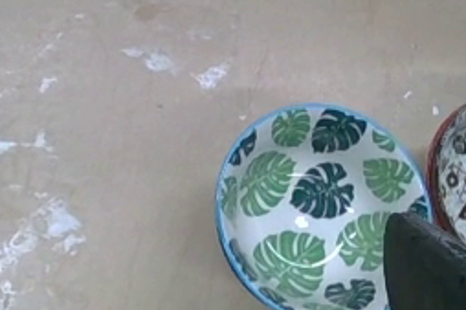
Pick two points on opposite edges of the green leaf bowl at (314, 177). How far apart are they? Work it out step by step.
True size: about 12.2 cm
Edges: (272, 309), (362, 114)
Size in the image = sqrt((362 - 272)^2 + (309 - 114)^2) = 215 px
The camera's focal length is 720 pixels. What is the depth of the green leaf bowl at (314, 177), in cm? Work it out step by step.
Distance = focal length * true size / size in the image = 720 * 12.2 / 215 = 40.9 cm
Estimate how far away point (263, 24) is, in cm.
49.4
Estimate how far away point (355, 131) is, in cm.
41.4
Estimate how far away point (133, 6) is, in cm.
48.5
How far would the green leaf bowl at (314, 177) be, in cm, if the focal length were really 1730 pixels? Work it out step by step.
Distance = focal length * true size / size in the image = 1730 * 12.2 / 215 = 98.2 cm
